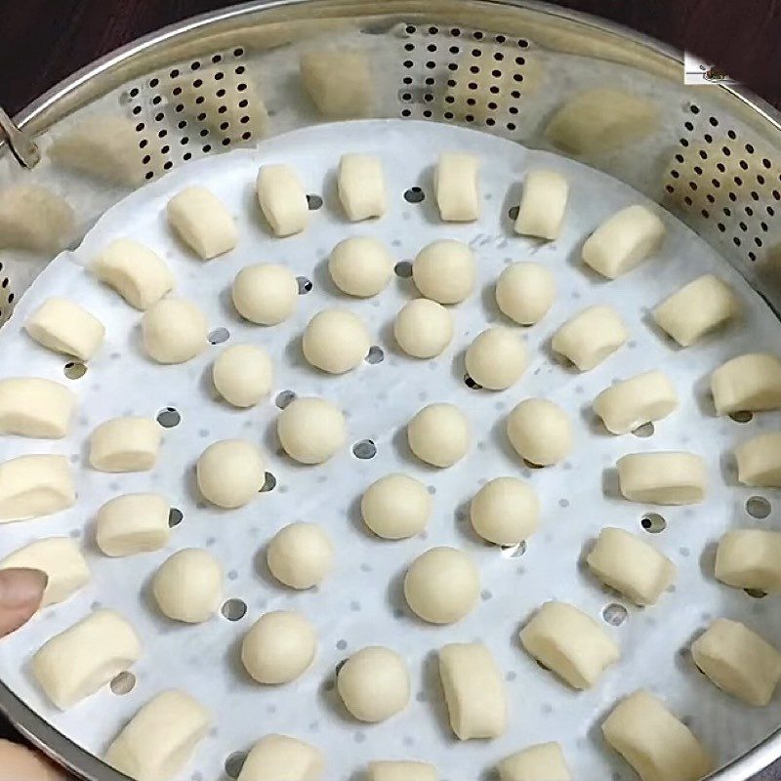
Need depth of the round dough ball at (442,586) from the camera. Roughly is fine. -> 57 cm
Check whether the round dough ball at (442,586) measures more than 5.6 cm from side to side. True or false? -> false
